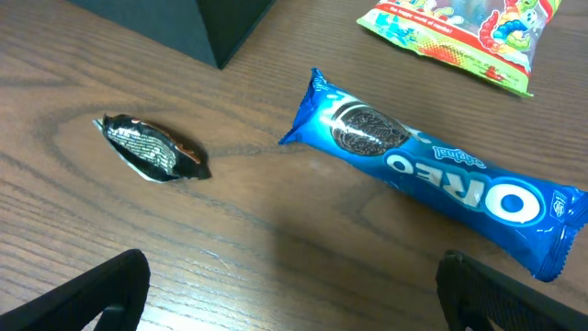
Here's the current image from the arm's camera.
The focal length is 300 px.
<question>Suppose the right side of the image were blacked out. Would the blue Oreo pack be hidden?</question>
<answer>yes</answer>
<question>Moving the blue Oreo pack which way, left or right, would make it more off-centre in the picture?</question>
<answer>right</answer>
